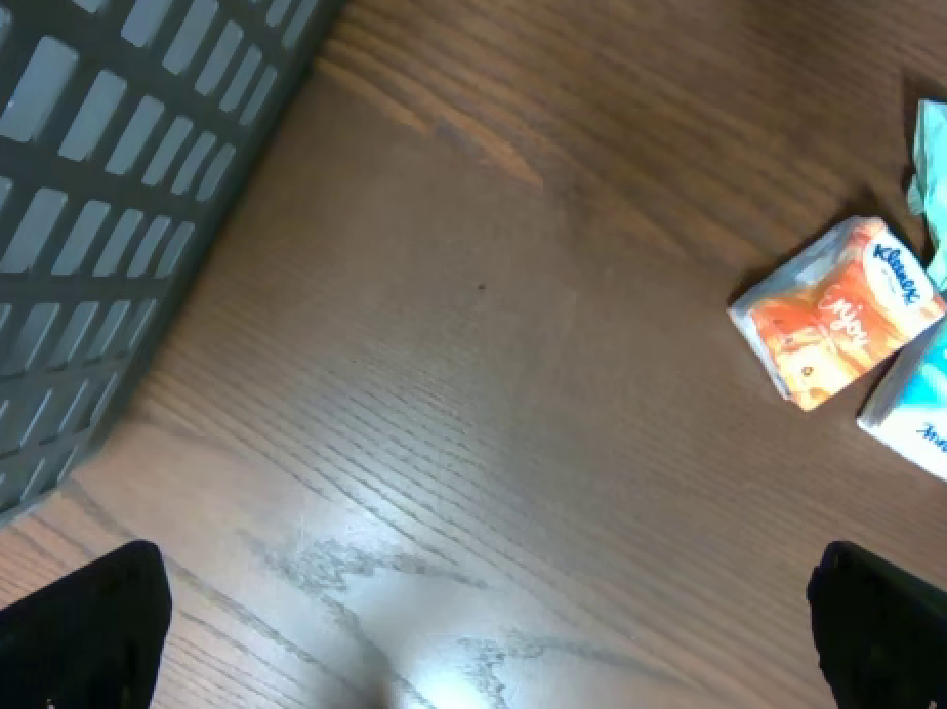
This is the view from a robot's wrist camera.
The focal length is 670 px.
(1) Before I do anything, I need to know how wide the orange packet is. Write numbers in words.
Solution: three inches
